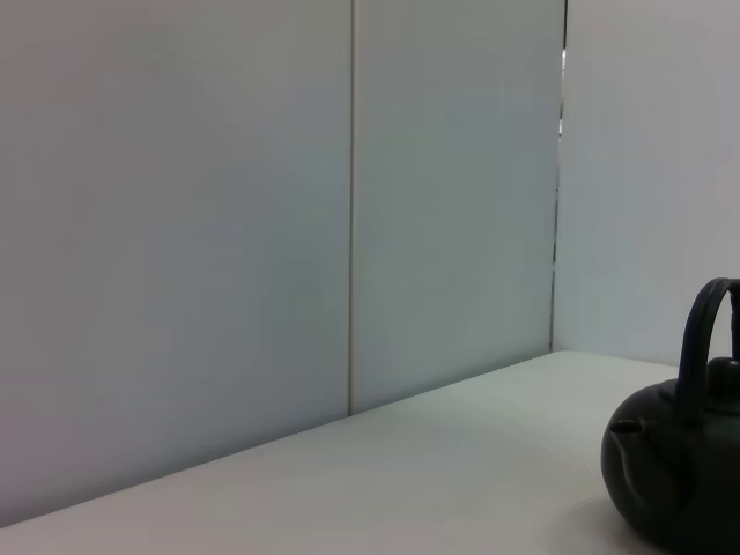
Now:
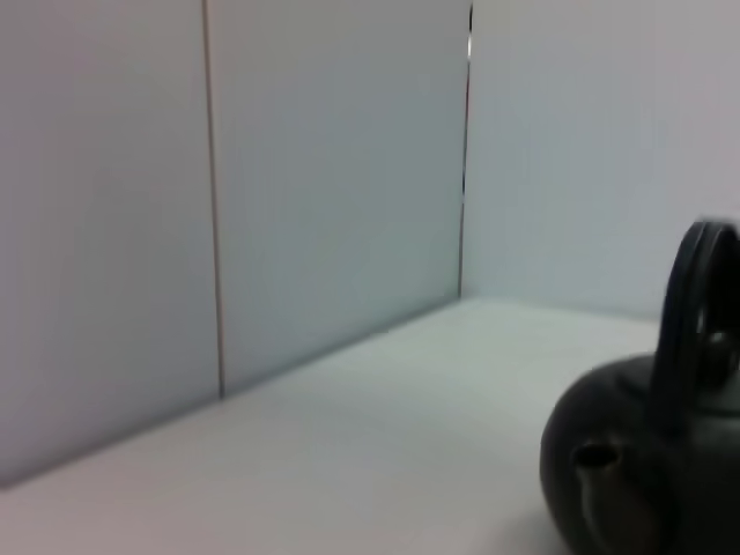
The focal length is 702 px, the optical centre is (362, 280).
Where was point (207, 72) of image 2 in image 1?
[349, 163]
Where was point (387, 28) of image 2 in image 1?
[488, 121]
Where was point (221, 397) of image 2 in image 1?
[349, 414]
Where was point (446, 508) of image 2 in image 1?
[530, 496]
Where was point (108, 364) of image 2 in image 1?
[272, 379]
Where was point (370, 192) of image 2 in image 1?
[471, 254]
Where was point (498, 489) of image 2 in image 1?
[573, 487]
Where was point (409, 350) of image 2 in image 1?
[504, 389]
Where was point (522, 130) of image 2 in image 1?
[606, 202]
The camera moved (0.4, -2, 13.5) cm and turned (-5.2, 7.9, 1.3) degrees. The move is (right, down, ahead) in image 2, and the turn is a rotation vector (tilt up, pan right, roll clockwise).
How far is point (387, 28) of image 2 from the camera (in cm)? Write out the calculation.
In image 1: (488, 121)
Lens distortion: small
With the camera's turn undone = (488, 121) rotated by (5.2, -7.9, -1.3) degrees = (387, 53)
Parallax in y = 53 - 28 = 25 px
Pixels from centre = 53 - 280 = -227 px
Depth = (focal length * move down - pixels from centre * move ahead) / parallax = (702 * (-2) - (-227) * 13.5) / 25 = (-1404 - (-3064.5)) / 25 = 1660.5 / 25 = 66.4 cm
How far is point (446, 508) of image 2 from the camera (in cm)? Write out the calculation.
In image 1: (530, 496)
Lens distortion: small
With the camera's turn undone = (530, 496) rotated by (5.2, -7.9, -1.3) degrees = (432, 421)
Parallax in y = 421 - 508 = -87 px
Pixels from centre = 421 - 280 = 141 px
Depth = (focal length * move down - pixels from centre * move ahead) / parallax = (702 * (-2) - 141 * 13.5) / (-87) = (-1404 - 1903.5) / (-87) = -3307.5 / (-87) = 38.0 cm
